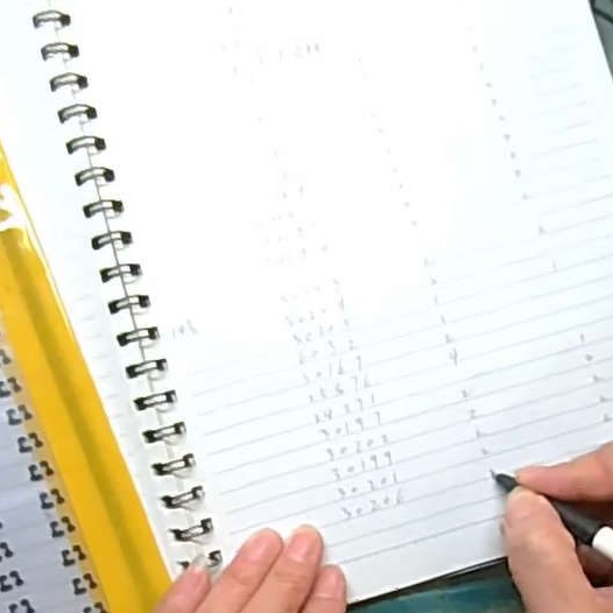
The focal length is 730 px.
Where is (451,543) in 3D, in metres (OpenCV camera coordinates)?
(0.055, 0.092, 0.276)

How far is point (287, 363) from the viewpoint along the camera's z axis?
28.1 centimetres

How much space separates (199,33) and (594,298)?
18.7cm

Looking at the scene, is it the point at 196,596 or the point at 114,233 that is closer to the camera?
the point at 196,596

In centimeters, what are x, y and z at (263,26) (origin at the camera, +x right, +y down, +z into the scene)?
(-1.8, -10.9, 30.2)

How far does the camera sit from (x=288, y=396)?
279 mm

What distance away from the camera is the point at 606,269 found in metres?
0.298

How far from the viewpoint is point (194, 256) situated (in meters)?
0.284

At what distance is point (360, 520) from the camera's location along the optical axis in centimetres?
27.4

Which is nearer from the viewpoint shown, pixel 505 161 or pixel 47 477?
pixel 47 477

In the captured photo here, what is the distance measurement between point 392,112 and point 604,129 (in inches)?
3.40

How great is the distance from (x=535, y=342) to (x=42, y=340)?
18.9 cm

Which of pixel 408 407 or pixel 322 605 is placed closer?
pixel 322 605

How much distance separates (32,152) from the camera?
27.8cm

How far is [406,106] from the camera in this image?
0.995ft

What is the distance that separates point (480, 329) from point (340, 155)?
0.087 m

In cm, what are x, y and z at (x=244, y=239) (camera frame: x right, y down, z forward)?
(-2.5, -2.5, 28.7)

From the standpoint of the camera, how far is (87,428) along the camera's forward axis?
264mm

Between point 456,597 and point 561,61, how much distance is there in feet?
0.720

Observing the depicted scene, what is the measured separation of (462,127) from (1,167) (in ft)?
0.588

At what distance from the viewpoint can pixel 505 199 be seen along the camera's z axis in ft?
0.987
